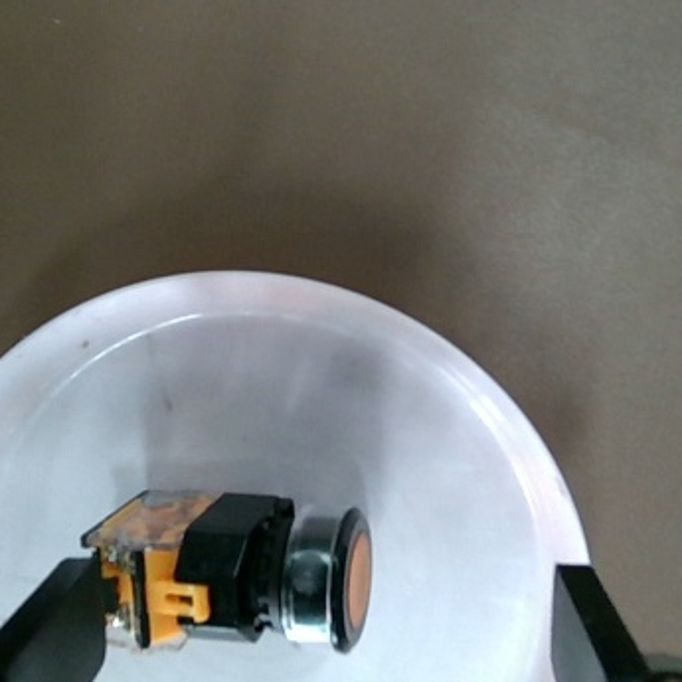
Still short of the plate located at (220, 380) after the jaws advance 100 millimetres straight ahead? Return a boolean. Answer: False
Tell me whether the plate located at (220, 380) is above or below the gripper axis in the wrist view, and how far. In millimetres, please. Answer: up 33
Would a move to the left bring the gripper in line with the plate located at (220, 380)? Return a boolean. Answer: True
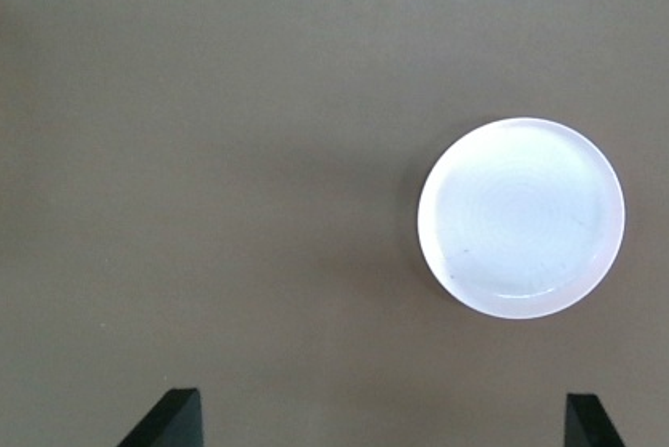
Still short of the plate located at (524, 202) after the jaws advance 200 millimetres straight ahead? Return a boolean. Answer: True
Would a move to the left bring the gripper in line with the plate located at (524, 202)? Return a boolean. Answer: False
